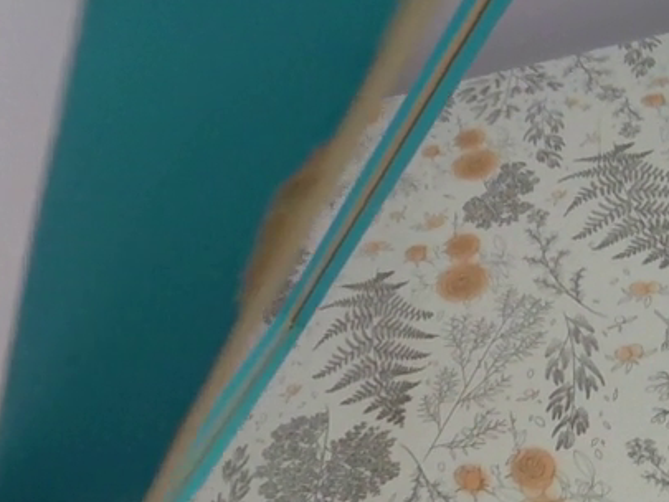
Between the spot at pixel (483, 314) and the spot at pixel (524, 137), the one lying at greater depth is the spot at pixel (524, 137).
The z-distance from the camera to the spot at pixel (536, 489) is 43.7 centimetres.
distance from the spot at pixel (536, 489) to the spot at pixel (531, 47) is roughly 50.5 centimetres
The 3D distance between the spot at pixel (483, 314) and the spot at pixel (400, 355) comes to 7.0 centimetres.
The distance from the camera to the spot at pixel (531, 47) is 78.1 centimetres.
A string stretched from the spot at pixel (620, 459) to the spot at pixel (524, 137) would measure 34.0 centimetres.
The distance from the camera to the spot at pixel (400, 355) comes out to 54.7 centimetres.
